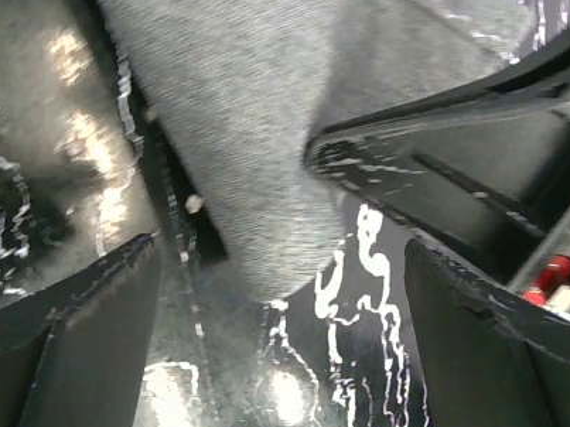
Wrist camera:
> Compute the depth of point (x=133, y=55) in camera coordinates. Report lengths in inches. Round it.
Depth: 6 inches.
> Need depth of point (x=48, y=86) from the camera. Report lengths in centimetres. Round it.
Roughly 14 centimetres from the viewpoint.
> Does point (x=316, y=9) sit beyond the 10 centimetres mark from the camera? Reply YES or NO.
YES
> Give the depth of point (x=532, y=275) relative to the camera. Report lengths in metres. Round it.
Around 0.18 metres.
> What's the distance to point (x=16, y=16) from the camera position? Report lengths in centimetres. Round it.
Its depth is about 13 centimetres.
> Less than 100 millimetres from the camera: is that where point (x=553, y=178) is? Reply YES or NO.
NO
